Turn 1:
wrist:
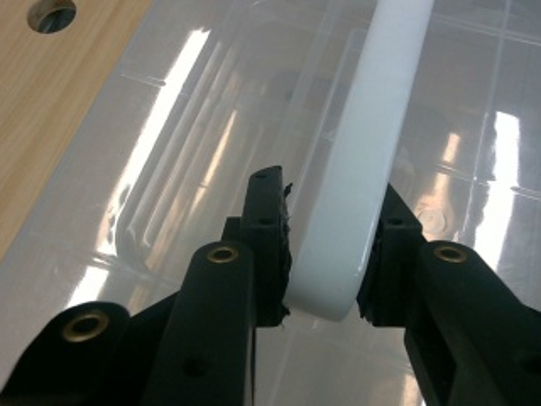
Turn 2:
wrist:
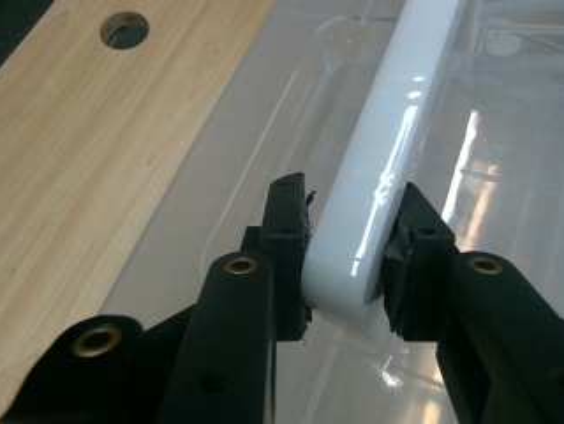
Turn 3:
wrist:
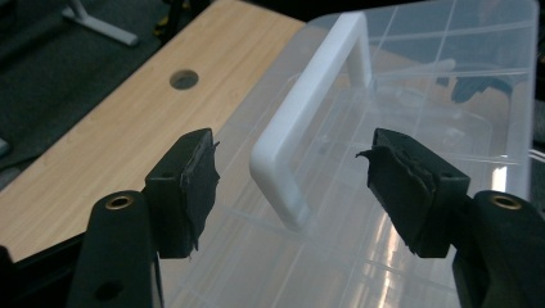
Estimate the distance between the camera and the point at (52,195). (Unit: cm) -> 36.6 cm
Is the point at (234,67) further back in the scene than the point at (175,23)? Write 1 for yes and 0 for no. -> 0
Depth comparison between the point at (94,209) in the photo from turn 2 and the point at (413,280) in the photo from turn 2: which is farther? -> the point at (94,209) in the photo from turn 2
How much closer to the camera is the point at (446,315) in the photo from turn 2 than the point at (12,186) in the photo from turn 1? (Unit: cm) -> 24.2 cm
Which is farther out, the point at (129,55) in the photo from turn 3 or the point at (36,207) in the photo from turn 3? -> the point at (129,55) in the photo from turn 3
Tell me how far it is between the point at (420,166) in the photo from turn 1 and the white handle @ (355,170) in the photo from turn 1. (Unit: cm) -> 24.1 cm
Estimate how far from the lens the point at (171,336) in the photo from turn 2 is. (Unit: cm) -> 6.9 cm
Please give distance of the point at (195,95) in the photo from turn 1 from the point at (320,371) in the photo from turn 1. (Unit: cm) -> 25.6 cm
